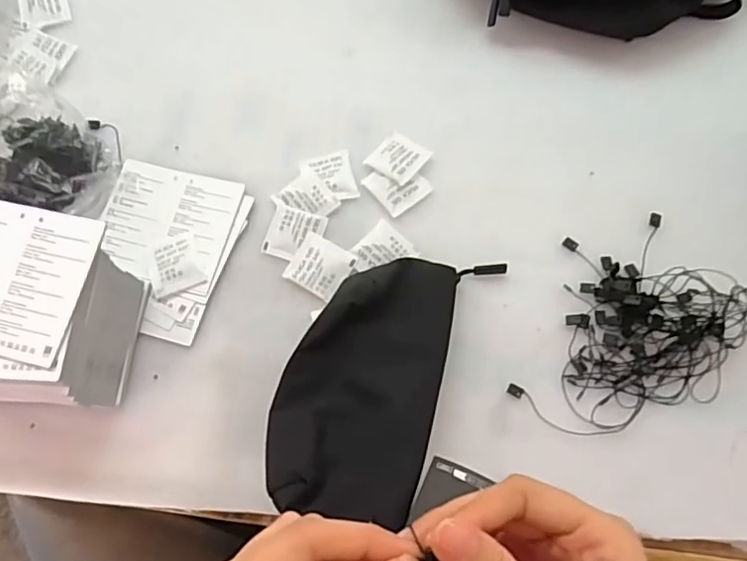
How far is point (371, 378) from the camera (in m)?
0.346
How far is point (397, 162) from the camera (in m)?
0.441
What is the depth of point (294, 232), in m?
0.424
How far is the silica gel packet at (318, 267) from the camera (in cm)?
41.7
